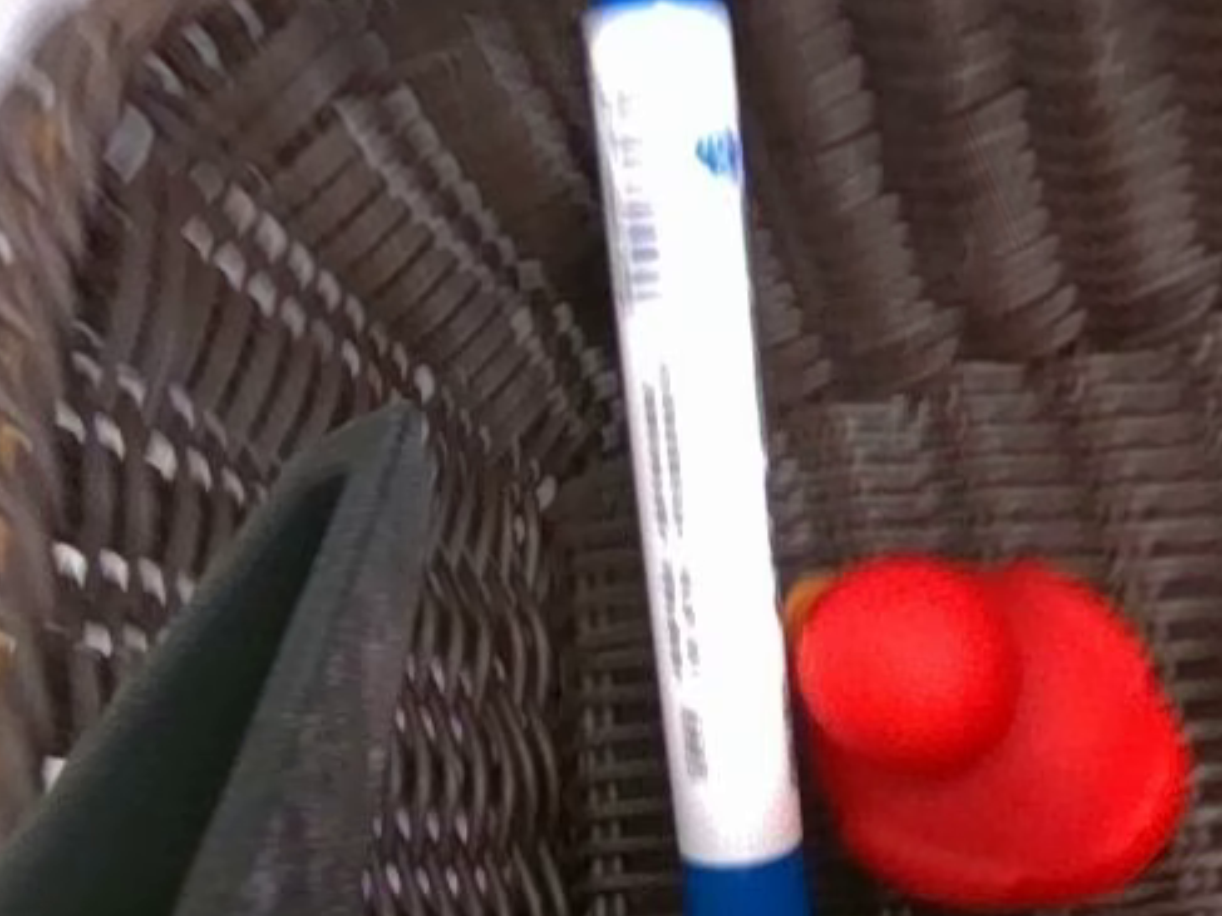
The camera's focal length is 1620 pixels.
- Would the centre of the photo get closer to the red rubber duck if the red rubber duck were nudged slightly leftward?
- yes
- If this picture were projected onto a translucent screen, which side would the red rubber duck be on for someone watching from behind it: right or left?
- left
